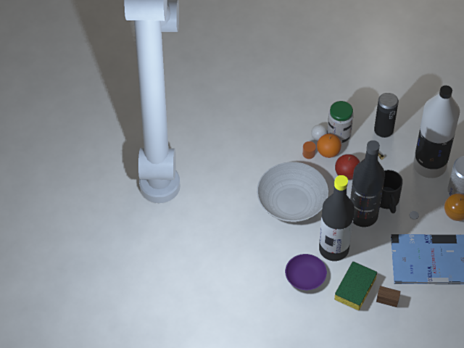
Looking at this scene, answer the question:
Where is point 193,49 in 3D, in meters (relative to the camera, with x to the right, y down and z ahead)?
(-0.110, -0.352, 3.227)

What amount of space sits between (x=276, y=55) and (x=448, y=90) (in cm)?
63.2

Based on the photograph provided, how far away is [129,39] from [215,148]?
0.459 metres

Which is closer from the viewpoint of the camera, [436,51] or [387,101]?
[387,101]

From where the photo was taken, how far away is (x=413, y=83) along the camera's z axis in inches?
123.73

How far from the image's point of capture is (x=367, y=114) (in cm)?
308.5

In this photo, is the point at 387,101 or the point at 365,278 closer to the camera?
the point at 365,278

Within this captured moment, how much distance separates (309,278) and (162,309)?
369 mm

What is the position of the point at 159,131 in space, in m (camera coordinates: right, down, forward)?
(-0.177, -0.103, 2.769)

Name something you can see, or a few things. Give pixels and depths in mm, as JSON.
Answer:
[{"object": "bottle", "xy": [436, 134], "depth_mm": 2809}, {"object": "block", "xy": [388, 296], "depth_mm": 2733}]

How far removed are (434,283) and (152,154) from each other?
2.496 ft

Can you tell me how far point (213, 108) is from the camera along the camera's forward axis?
10.193 feet

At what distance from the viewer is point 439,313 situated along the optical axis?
274.2cm

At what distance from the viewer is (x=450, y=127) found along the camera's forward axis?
9.162 ft

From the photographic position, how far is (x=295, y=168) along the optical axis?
9.658ft

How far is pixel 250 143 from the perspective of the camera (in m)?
3.037

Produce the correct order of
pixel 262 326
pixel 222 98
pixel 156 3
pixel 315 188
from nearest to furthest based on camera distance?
pixel 156 3, pixel 262 326, pixel 315 188, pixel 222 98

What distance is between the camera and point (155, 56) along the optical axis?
2.620 metres
